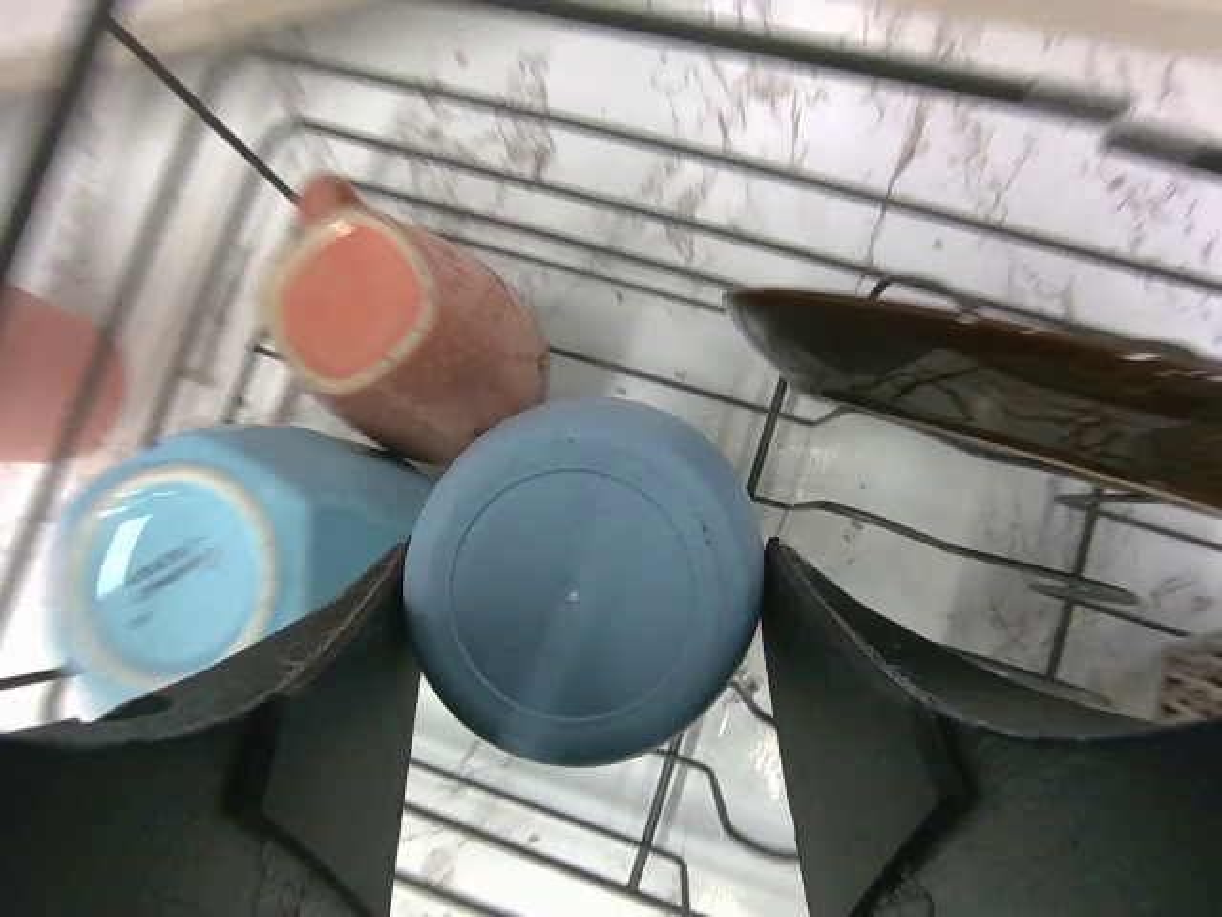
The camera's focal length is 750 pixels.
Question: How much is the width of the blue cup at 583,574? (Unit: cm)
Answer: 5.8 cm

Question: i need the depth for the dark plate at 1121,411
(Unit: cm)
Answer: 14.0 cm

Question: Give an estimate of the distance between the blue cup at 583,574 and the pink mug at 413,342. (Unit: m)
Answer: 0.091 m

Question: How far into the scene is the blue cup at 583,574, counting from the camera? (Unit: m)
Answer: 0.111 m

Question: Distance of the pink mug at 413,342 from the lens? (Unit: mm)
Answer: 178 mm

